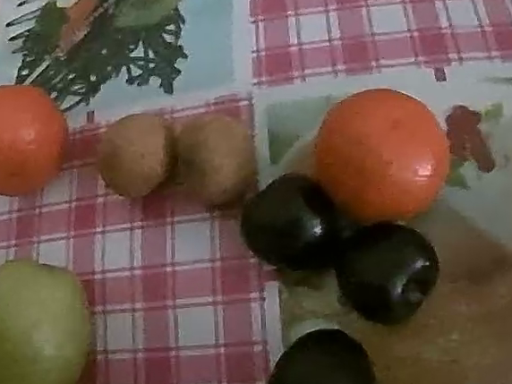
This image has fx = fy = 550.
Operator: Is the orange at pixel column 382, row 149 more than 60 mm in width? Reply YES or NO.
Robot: NO
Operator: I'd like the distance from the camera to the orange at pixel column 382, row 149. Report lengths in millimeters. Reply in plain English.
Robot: I'd estimate 133 mm.
